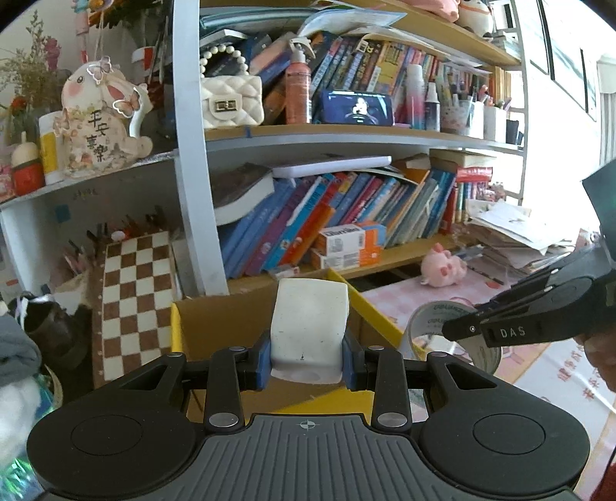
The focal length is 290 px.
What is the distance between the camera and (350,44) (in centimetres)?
46.0

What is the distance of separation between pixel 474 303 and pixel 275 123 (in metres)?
0.53

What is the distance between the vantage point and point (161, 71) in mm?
320

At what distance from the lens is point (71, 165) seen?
0.976 ft

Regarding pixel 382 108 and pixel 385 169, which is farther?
pixel 385 169

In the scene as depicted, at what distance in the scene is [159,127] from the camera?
1.309 feet

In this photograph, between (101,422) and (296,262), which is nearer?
(101,422)

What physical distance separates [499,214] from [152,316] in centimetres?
84.4

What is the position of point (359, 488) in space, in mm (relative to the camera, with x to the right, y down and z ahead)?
(9, 40, 40)

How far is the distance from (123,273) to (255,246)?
0.26 m

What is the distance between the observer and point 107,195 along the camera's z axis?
1.867 feet

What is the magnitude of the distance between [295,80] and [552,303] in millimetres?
470

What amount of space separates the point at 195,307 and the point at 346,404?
239mm

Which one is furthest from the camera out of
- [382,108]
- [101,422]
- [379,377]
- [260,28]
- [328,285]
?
[382,108]

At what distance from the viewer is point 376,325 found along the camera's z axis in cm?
32.7

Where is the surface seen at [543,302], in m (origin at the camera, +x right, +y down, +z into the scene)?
(0.140, 0.022, 0.129)

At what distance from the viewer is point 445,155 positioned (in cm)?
73.5

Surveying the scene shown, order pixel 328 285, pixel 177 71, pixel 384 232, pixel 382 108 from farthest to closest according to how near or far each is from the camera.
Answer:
pixel 384 232
pixel 382 108
pixel 177 71
pixel 328 285

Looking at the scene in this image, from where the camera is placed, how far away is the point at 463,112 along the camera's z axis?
0.53m

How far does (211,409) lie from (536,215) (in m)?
1.05

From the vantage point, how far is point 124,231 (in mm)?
442

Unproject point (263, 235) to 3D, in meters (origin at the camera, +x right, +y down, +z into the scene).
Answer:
(-0.090, -0.059, 0.555)

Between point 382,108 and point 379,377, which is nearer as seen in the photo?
point 379,377
